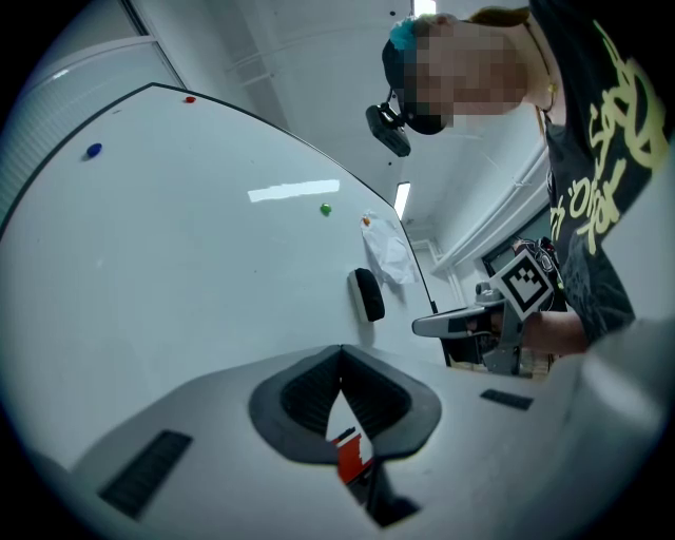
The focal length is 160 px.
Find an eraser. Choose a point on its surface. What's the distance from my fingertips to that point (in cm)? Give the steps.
Where the fingertips would meet: pixel (349, 343), depth ≈ 11.0 cm
Eraser: pixel (368, 295), depth ≈ 30.3 cm
Forward = object depth - fingertip depth = 30.3 - 11.0 = 19.3 cm
Right of the fingertips ≈ 5.0 cm
Down from the fingertips ≈ -0.3 cm
Total distance = sqrt(forward^2 + right^2 + down^2) = sqrt(19.3^2 + 5.0^2 + (-0.3)^2) = 19.9 cm
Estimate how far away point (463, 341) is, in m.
0.192
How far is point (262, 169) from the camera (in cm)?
28.9
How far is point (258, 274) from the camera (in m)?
0.209
